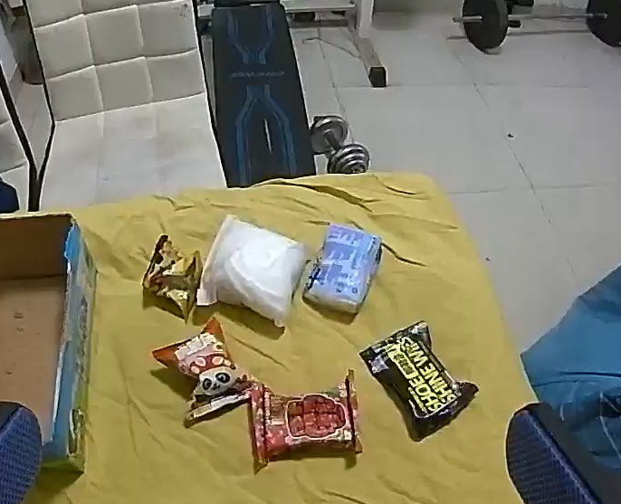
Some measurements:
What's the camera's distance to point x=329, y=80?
Roughly 220.6 cm.
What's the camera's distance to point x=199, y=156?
Roughly 137.8 cm.
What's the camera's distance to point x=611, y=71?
Roughly 238.3 cm.
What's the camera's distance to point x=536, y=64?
Roughly 235.1 cm.
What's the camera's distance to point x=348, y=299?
Roughly 74.1 cm.
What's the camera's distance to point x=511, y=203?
Roughly 183.9 cm.
